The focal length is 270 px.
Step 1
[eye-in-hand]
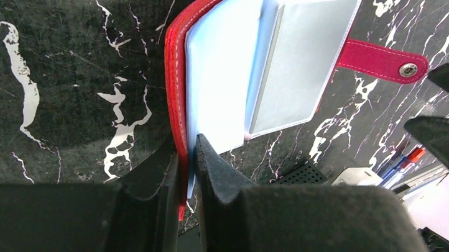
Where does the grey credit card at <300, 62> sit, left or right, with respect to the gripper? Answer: right
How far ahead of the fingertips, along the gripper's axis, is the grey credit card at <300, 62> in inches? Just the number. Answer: 1.4
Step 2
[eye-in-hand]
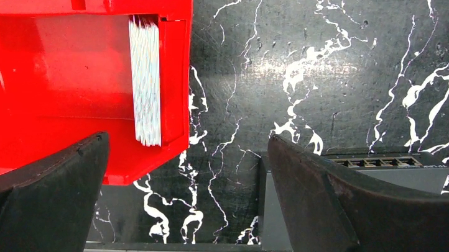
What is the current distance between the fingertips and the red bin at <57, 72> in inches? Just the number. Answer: 5.8
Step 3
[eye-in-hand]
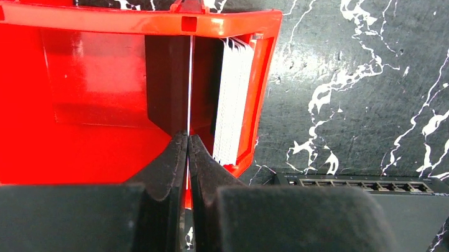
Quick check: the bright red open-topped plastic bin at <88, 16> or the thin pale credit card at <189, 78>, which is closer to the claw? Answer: thin pale credit card
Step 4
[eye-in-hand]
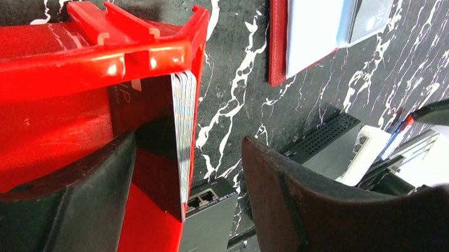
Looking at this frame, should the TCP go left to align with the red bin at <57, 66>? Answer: Yes.
